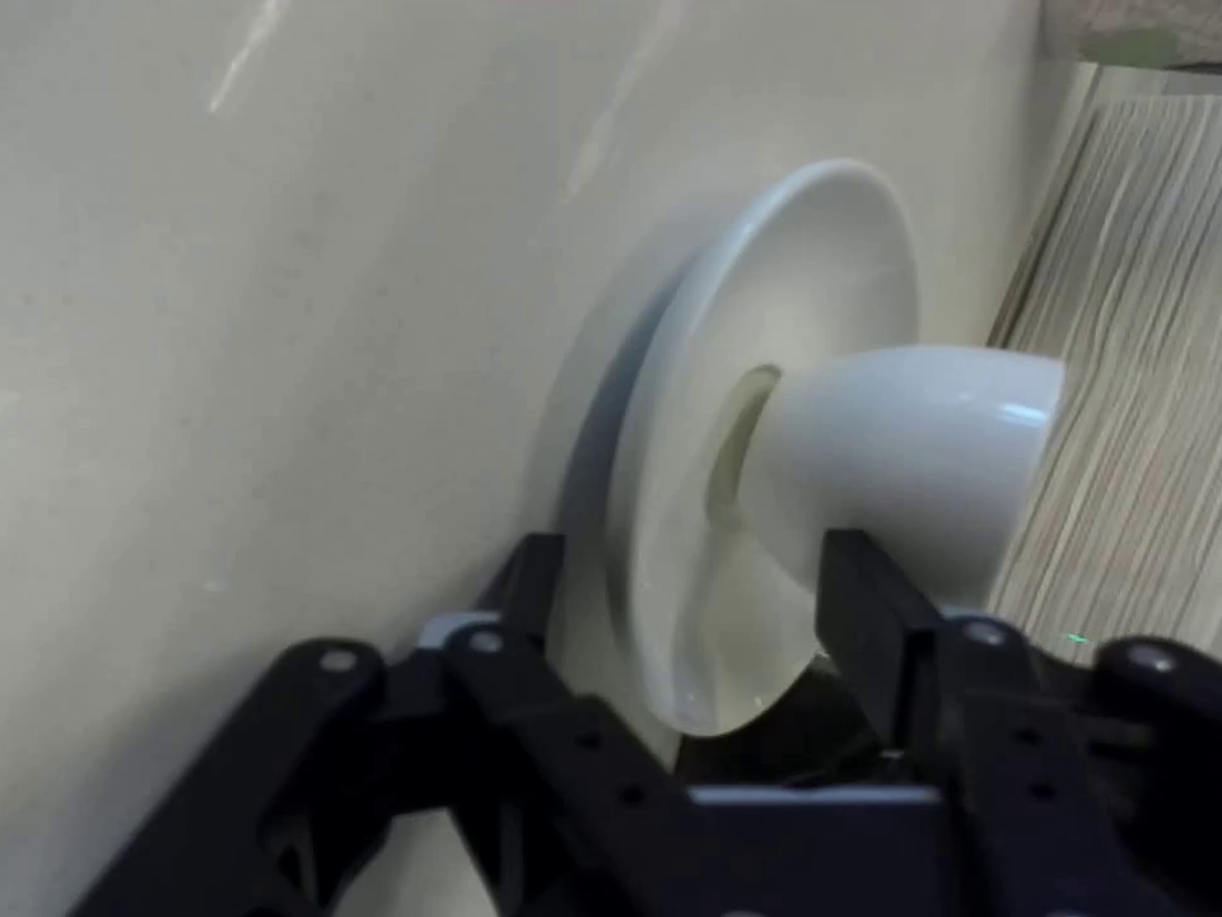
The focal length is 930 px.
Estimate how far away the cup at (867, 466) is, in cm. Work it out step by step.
True size ~ 5.4 cm
Opposite edges: (746, 455), (1032, 481)
Size in pixels = sqrt((1032 - 746)**2 + (481 - 455)**2) = 287 px
Depth = focal length * true size / size in pixels = 930 * 5.4 / 287 = 17.5 cm
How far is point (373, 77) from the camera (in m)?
0.115
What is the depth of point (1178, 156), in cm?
34.1
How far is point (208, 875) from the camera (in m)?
0.084
